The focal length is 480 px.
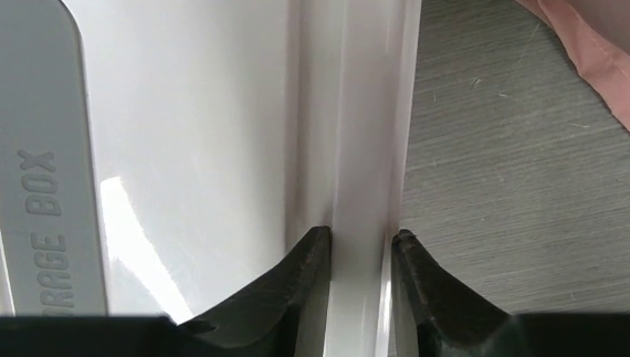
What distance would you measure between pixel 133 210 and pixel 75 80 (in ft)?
0.14

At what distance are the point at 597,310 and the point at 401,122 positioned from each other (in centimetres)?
25.7

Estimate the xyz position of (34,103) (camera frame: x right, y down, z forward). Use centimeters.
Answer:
(-8.3, -2.3, 15.2)

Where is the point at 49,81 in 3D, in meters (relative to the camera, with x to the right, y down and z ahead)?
(-0.078, -0.029, 0.150)

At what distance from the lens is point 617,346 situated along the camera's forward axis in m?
0.03

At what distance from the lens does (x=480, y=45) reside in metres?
0.26

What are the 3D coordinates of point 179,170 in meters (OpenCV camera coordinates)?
(-0.042, -0.003, 0.158)

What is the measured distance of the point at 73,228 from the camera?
16.6 cm

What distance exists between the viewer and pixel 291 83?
14.9cm

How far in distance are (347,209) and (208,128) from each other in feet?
0.17

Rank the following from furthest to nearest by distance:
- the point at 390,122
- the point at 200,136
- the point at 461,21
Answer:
the point at 461,21 > the point at 200,136 > the point at 390,122

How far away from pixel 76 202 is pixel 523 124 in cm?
23.0

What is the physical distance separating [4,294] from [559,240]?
285mm

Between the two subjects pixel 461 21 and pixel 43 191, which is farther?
pixel 461 21

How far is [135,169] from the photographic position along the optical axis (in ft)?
0.52

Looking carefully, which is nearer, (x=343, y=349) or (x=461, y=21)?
(x=343, y=349)

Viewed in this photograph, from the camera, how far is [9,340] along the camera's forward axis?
3.6cm

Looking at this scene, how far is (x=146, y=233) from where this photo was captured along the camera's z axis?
0.17 meters

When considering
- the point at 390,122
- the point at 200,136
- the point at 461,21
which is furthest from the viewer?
the point at 461,21

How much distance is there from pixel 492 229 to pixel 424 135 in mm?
76

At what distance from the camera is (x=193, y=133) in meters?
0.15

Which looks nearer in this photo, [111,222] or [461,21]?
[111,222]

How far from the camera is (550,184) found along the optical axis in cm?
27.8
